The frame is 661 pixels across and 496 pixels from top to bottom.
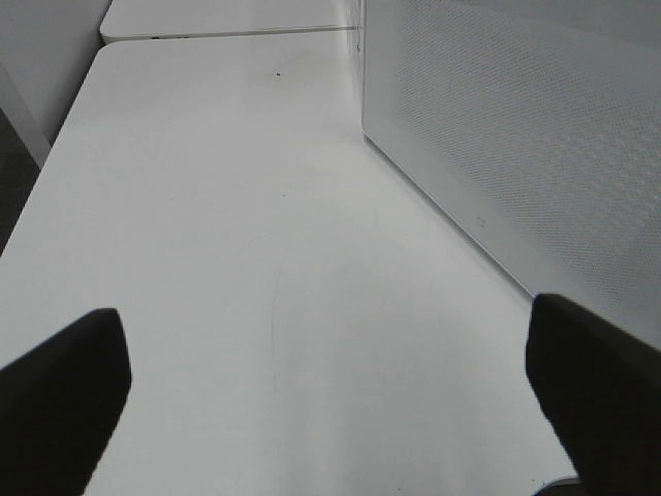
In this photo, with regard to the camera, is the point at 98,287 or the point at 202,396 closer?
the point at 202,396

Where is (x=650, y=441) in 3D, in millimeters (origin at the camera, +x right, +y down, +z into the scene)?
(51, 34, 81)

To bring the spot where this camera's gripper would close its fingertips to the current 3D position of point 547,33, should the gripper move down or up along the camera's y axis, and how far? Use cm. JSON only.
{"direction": "up", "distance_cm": 14.3}

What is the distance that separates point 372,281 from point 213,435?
0.173 meters

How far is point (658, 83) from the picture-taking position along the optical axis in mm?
253

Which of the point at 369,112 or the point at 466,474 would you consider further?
the point at 369,112

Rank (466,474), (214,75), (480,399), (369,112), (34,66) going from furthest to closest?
(214,75) → (34,66) → (369,112) → (480,399) → (466,474)

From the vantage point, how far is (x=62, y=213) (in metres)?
0.502

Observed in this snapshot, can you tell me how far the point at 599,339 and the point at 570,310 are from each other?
0.045ft

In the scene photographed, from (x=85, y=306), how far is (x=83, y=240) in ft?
0.250

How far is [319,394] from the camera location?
0.374 metres

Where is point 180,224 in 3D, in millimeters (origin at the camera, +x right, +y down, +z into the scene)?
(-142, -1, 487)

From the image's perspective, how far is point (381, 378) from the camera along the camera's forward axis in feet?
1.248

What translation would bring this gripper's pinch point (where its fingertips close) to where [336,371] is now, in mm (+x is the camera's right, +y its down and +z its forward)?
(6, 78, 264)

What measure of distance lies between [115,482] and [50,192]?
1.005ft

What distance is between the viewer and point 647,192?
0.283 meters

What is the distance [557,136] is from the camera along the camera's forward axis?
323 mm

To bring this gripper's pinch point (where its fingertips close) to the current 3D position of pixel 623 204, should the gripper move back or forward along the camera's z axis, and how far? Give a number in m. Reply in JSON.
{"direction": "forward", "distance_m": 0.179}

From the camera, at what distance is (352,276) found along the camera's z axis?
0.441 meters

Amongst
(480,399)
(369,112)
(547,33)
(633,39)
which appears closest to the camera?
(633,39)

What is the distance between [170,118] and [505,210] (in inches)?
15.49

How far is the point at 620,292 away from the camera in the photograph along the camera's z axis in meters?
0.330

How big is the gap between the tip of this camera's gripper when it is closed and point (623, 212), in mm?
254

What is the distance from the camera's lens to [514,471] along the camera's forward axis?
0.337 m

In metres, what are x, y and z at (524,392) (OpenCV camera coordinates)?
(0.141, 0.120, 0.371)

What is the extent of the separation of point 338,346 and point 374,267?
3.25 inches

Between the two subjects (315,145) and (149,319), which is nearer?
(149,319)
